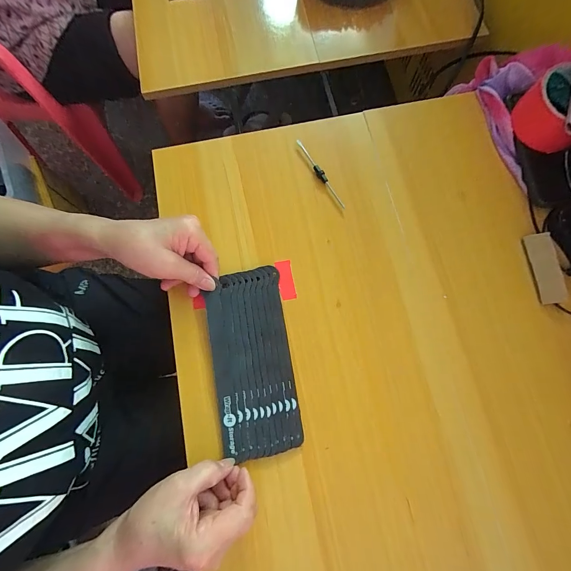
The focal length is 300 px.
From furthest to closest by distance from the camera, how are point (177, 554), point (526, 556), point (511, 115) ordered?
point (511, 115)
point (526, 556)
point (177, 554)

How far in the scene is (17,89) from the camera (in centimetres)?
66.2

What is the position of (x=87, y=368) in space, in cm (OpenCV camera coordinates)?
(-21.3, 8.9, 32.7)

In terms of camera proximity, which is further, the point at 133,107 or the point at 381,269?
the point at 133,107

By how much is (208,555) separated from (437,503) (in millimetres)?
230

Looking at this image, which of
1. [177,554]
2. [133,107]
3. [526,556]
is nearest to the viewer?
[177,554]

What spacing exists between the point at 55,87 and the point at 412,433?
40.95 inches

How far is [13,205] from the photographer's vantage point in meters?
0.33

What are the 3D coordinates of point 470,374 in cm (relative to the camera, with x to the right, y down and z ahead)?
(20.9, 10.1, 34.3)

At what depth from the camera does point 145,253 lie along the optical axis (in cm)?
29.5

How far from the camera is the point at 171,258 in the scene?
0.30 m

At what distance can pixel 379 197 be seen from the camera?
408 mm

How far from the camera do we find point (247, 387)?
1.082 feet

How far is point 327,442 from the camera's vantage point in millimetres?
321

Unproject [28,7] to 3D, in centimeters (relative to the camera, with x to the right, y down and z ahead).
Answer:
(-48.7, -52.7, 57.5)

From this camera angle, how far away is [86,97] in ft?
2.51

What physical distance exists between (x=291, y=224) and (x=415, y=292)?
0.18 m

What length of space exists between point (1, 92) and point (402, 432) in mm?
1049

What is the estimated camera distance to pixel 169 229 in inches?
11.93

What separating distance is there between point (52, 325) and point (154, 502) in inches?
7.15

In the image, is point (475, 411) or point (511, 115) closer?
point (475, 411)

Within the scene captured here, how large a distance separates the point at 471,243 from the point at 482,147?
0.14 m

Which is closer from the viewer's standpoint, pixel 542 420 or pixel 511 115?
pixel 542 420
